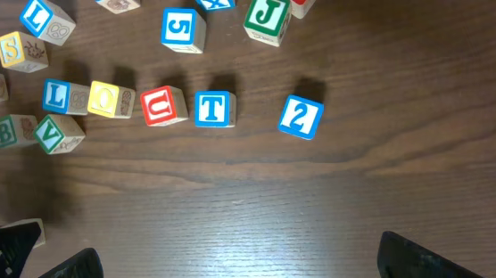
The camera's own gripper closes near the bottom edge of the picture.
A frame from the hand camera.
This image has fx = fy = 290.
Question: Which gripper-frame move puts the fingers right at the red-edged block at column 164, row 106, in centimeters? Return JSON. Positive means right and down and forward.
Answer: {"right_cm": -5.9, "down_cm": -0.7, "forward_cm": 18.1}

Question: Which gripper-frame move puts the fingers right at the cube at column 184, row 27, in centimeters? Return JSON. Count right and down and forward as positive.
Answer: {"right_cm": -4.0, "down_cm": -7.2, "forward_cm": 19.9}

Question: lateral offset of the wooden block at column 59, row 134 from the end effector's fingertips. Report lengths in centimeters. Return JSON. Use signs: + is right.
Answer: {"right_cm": -17.0}

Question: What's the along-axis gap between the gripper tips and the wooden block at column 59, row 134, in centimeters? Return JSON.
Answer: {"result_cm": 19.6}

